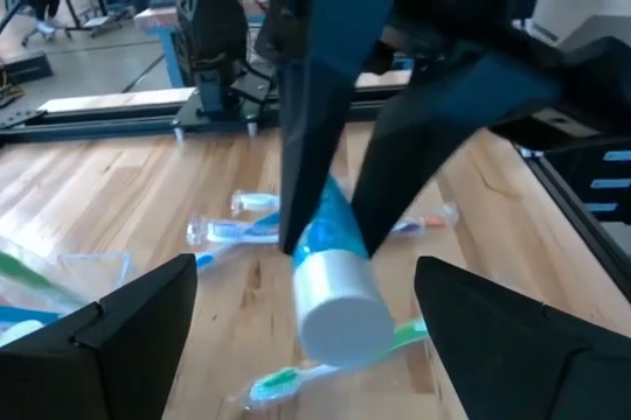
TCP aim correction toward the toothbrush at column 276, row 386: 0.8 centimetres left, then 12.1 centimetres down
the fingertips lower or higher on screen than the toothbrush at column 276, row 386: higher
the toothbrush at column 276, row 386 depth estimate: 22.8 centimetres
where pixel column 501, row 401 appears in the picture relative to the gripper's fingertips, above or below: below
